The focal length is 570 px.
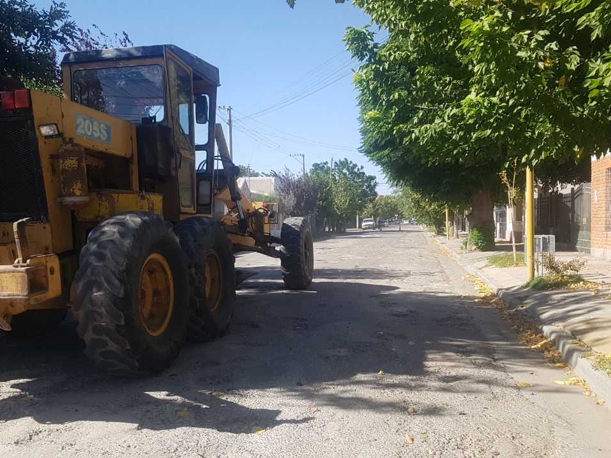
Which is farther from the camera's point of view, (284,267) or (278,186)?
(278,186)

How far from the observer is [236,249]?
9.22m

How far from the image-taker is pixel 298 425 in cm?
395

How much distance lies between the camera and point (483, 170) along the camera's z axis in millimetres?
20548

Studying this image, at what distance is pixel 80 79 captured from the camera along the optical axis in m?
6.65

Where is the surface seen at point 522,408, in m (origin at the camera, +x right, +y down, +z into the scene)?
(1.66, 1.37, 4.49)

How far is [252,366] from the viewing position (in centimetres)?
543

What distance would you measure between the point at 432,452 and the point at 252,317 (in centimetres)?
476

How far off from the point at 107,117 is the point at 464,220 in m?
55.5

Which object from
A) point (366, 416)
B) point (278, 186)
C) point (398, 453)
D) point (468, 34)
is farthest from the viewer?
point (278, 186)

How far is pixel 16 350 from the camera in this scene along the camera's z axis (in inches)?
234

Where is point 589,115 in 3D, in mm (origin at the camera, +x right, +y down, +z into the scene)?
(2564, -1031, 5368)

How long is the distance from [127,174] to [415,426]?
3.78 metres

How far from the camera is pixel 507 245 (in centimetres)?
2682

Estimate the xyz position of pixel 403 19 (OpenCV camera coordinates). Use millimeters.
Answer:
(1257, -2716, 7489)

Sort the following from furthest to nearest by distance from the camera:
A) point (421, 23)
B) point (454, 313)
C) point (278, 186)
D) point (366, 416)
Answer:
point (278, 186) → point (454, 313) → point (421, 23) → point (366, 416)

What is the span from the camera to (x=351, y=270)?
15962 mm

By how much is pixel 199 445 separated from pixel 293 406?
3.15ft

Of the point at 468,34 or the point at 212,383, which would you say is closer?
the point at 212,383

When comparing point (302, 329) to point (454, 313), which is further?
point (454, 313)

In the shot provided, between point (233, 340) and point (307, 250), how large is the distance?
5214mm

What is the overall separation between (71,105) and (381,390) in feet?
12.1

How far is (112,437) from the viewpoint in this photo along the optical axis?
3.65m
